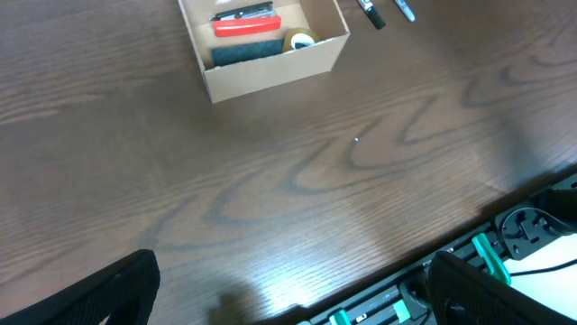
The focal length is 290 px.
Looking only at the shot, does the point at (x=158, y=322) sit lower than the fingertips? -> Yes.
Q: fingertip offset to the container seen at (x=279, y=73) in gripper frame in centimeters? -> The end effector reaches the container seen at (x=279, y=73) with its fingertips after moving 1.5 cm left, 0.4 cm up and 34.9 cm forward.
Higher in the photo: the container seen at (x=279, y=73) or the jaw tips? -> In the photo, the container seen at (x=279, y=73) appears higher than the jaw tips.
